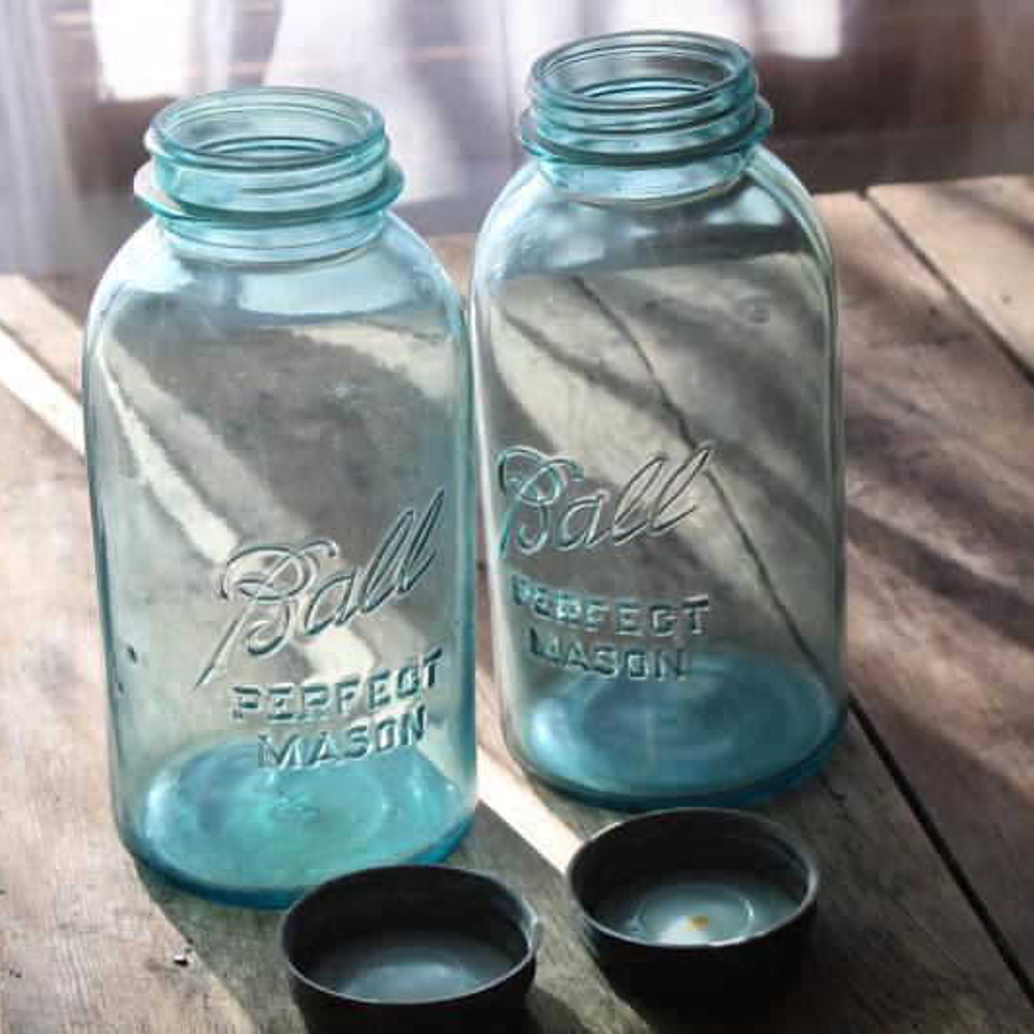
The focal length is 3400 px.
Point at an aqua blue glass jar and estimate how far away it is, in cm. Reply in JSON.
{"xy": [282, 509], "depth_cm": 95.2}
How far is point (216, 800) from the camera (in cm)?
99.7
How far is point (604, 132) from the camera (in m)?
0.941
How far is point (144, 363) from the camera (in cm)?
93.9
